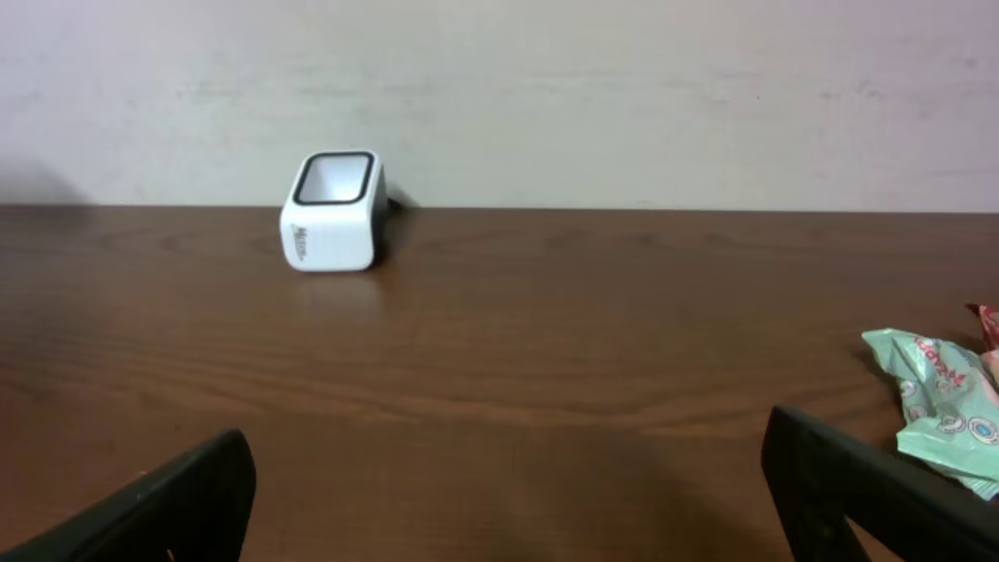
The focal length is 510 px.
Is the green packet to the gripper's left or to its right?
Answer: right
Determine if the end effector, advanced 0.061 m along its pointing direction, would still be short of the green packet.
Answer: yes
